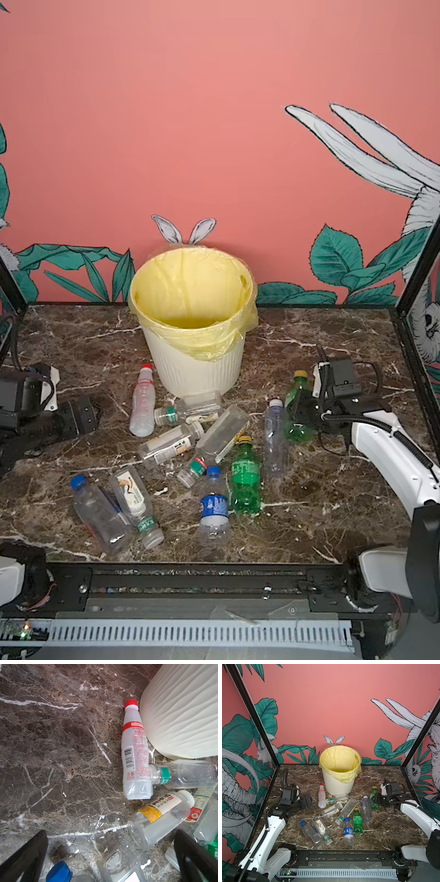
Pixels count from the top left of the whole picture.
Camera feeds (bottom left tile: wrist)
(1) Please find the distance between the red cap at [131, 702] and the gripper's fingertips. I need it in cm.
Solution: approximately 26.5 cm
